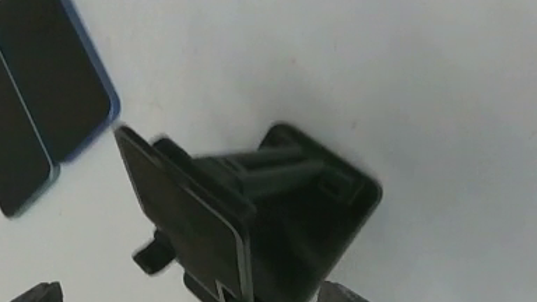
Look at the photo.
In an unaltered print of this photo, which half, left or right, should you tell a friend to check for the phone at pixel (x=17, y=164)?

Left.

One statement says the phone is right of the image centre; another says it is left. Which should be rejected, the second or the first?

The first.

